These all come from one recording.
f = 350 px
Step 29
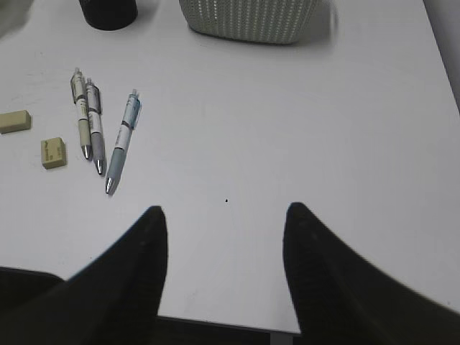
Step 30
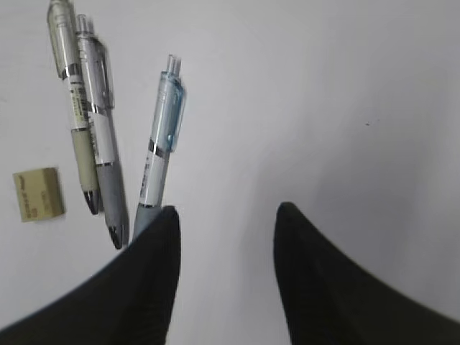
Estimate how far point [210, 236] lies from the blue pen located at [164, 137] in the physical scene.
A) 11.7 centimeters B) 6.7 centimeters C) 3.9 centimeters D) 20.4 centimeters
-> B
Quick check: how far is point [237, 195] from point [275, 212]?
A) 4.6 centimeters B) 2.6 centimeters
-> B
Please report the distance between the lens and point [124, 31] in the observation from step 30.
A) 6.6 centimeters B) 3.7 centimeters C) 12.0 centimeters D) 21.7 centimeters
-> D
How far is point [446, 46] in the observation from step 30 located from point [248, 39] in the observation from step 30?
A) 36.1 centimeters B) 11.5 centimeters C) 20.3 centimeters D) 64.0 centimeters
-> B
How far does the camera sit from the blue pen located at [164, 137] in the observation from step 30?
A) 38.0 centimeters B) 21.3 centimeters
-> B
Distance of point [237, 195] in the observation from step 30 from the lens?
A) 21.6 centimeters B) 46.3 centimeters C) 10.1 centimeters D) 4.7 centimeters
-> A
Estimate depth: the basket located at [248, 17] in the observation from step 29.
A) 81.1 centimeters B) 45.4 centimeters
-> B
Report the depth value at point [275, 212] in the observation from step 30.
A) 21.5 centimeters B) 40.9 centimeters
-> A
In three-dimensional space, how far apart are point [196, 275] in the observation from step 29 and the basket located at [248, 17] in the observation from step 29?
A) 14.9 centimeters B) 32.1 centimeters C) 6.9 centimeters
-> B
